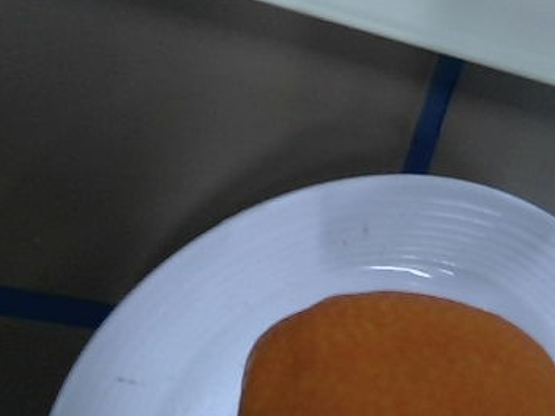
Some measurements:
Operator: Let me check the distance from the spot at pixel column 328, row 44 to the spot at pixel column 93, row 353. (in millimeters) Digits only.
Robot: 119
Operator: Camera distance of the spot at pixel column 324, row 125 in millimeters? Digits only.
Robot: 242
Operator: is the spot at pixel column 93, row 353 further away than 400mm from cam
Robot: no
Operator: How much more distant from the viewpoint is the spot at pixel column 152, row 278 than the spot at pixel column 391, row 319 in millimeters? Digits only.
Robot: 57
